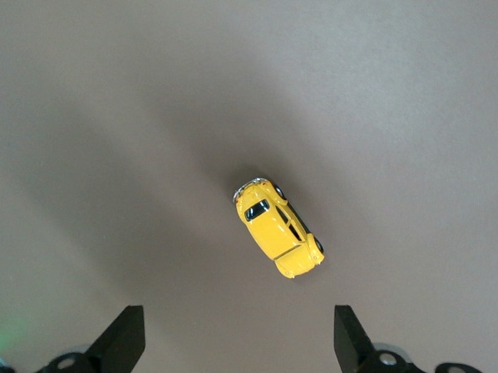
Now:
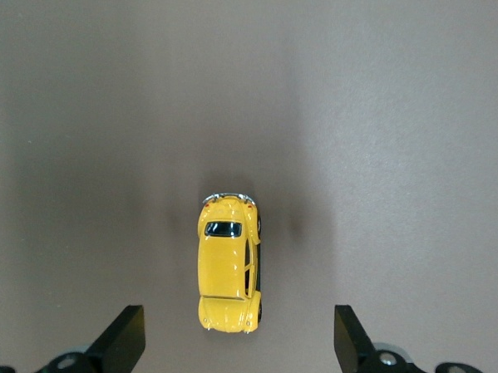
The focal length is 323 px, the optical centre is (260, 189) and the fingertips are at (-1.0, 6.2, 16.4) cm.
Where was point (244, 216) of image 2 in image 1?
[264, 192]
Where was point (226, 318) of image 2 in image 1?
[299, 263]
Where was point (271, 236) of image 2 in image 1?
[293, 192]
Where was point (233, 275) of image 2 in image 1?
[283, 234]
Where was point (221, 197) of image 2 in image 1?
[242, 190]
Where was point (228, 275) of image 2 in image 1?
[280, 236]
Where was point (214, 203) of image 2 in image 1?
[241, 197]
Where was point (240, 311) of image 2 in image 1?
[305, 253]
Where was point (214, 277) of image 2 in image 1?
[272, 243]
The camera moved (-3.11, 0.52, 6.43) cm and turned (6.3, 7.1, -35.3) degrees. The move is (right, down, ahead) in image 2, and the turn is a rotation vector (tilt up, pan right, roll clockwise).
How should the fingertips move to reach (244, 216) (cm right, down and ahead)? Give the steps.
In image 1: (264, 192)
Lens distortion: small
Without the rotation = (264, 192) rotated by (-6.3, -7.1, 35.3) degrees = (213, 215)
Disparity in x = 213 - 244 = -31 px
Pixels from centre = 213 - 260 = -47 px
Depth = (focal length * move right - pixels from centre * move ahead) / disparity = (323 * (-3.11) - (-47) * 6.43) / (-31) = (-1004.53 - (-302.21)) / (-31) = -702.32 / (-31) = 22.7 cm
Right of the camera = (x - centre x) * depth / focal length = (244 - 260) * 22.7 / 323 = -1.1 cm
Down from the camera = (y - centre y) * depth / focal length = (216 - 189) * 22.7 / 323 = 1.9 cm
From the fingertips = (right, down, depth) - fingertips = (-1.1, 1.9, 22.7) - (-1.0, 6.2, 16.4) = (-0.1, -4.3, 6.3) cm
Is that point where the fingertips would close? no
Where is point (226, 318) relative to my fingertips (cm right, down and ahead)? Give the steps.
In image 1: (299, 263)
Lens distortion: small
Without the rotation = (299, 263) rotated by (-6.3, -7.1, 35.3) degrees = (199, 297)
Disparity in x = 199 - 226 = -27 px
Pixels from centre = 199 - 260 = -61 px
Depth = (focal length * move right - pixels from centre * move ahead) / disparity = (323 * (-3.11) - (-61) * 6.43) / (-27) = (-1004.53 - (-392.23)) / (-27) = -612.3 / (-27) = 22.7 cm
Right of the camera = (x - centre x) * depth / focal length = (226 - 260) * 22.7 / 323 = -2.4 cm
Down from the camera = (y - centre y) * depth / focal length = (318 - 189) * 22.7 / 323 = 9.1 cm
From the fingertips = (right, down, depth) - fingertips = (-2.4, 9.1, 22.7) - (-1.0, 6.2, 16.4) = (-1.4, 2.9, 6.3) cm
Is that point where the fingertips would close? no
